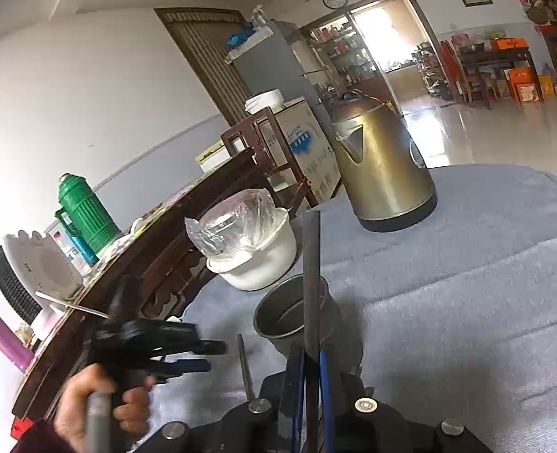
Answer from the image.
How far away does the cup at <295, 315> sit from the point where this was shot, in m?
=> Approximately 0.278 m.
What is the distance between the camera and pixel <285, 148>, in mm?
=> Depth: 1604 mm.
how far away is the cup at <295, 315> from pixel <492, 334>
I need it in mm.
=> Somewhere around 207 mm.
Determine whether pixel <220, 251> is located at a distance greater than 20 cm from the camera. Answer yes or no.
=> yes
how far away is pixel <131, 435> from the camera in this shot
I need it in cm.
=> I'd estimate 17.8 cm.
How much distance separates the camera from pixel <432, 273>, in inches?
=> Roughly 12.5 in.
